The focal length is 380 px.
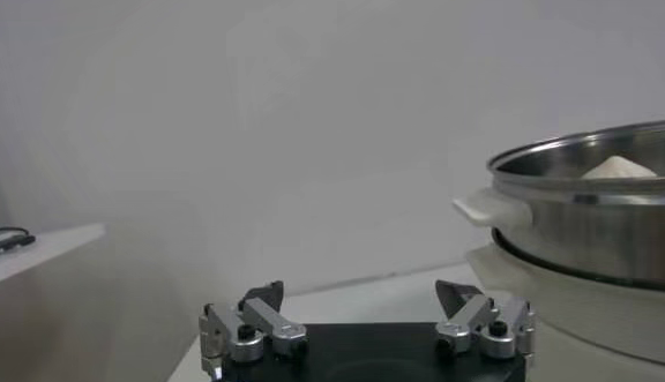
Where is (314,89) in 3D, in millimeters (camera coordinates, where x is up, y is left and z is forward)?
(171, 30, 643)

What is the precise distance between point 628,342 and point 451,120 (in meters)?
0.45

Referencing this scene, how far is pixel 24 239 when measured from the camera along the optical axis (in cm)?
52.1

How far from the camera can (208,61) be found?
639 mm

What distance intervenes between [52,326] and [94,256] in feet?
0.56

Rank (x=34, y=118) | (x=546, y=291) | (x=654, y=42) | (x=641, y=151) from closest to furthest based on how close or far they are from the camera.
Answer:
1. (x=546, y=291)
2. (x=641, y=151)
3. (x=654, y=42)
4. (x=34, y=118)

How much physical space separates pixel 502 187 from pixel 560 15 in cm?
45.8

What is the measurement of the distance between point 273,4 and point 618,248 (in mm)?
584

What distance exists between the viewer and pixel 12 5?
24.80 inches

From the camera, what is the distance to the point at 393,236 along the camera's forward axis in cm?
68.4

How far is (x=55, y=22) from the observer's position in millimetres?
633

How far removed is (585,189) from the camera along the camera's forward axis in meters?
0.25

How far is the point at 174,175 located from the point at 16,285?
1.238 ft

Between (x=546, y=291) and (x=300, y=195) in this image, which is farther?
(x=300, y=195)

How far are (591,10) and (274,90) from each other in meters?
0.54

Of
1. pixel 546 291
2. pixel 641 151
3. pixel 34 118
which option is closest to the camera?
pixel 546 291

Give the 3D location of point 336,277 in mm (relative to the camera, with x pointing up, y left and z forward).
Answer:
(-160, -8, 700)

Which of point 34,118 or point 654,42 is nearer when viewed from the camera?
point 654,42

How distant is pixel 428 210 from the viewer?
2.213ft

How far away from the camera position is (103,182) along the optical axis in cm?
67.9

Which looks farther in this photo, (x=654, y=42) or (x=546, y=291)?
(x=654, y=42)

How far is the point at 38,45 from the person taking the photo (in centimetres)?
64.0

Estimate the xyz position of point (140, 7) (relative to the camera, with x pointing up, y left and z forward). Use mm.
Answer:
(299, 314, 627)
